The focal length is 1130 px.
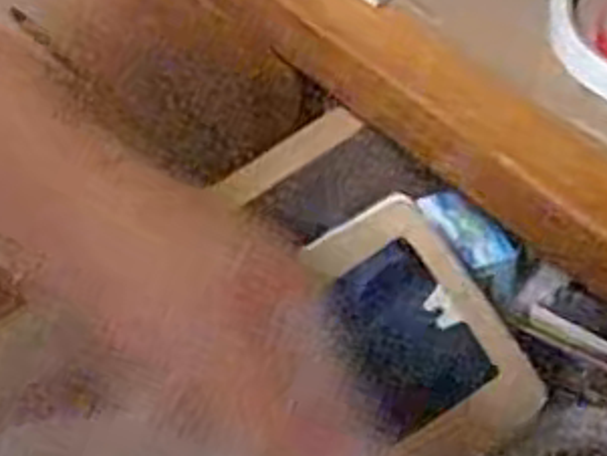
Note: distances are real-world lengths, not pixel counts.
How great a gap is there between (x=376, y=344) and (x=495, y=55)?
12.9 cm

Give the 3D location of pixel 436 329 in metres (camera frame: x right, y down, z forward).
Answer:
(0.056, 0.043, 0.473)

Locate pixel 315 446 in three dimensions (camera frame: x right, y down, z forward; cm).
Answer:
(0.5, 9.3, 47.7)

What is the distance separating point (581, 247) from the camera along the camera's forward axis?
0.400 metres

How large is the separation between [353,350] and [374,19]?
0.453 ft

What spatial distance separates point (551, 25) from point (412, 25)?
0.187 feet

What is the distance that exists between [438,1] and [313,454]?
0.199 m

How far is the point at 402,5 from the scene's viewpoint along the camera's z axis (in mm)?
472

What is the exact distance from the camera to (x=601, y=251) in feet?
1.294

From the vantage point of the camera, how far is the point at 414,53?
0.453m

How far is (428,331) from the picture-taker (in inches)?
18.60

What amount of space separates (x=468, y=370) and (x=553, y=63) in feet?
0.437

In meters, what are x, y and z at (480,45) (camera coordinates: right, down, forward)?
(0.072, -0.074, 0.455)

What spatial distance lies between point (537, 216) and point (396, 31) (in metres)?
0.103

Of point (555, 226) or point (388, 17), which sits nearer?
point (555, 226)

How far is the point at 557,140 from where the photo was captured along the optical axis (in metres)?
0.419

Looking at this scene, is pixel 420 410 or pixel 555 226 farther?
pixel 420 410

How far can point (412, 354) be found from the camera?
474 mm

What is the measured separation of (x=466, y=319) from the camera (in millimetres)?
472

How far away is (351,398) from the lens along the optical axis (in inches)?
18.84
